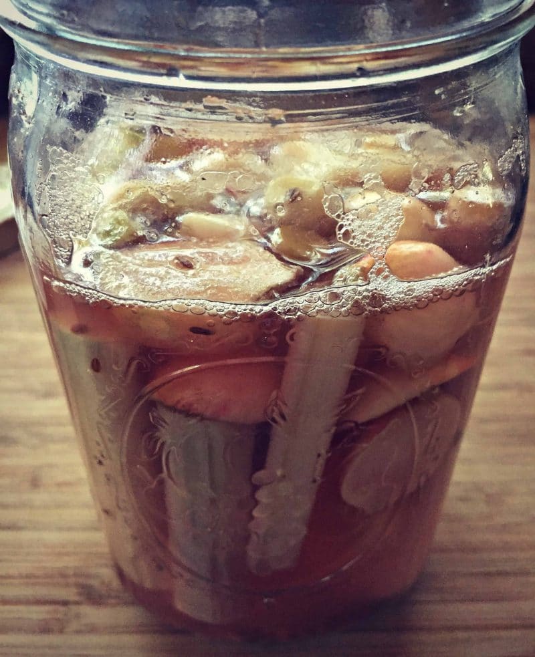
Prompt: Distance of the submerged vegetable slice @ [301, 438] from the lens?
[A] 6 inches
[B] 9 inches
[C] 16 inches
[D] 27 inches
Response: [B] 9 inches

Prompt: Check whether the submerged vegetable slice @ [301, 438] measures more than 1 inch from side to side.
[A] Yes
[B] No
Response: [B] No

